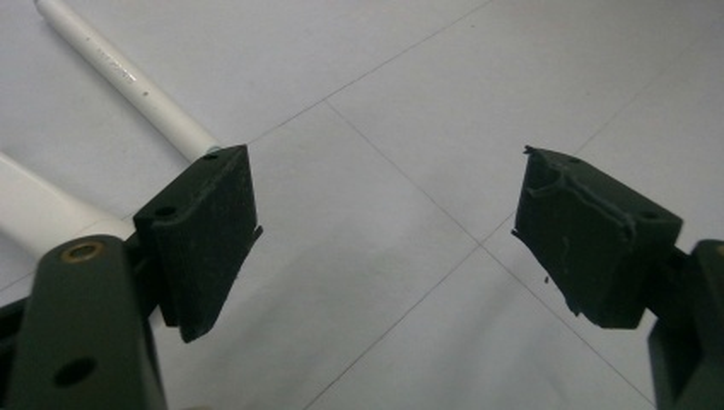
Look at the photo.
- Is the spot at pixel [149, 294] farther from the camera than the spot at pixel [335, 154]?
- no
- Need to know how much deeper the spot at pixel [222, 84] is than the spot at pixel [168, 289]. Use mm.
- 97 millimeters
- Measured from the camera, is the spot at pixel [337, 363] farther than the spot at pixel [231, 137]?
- no
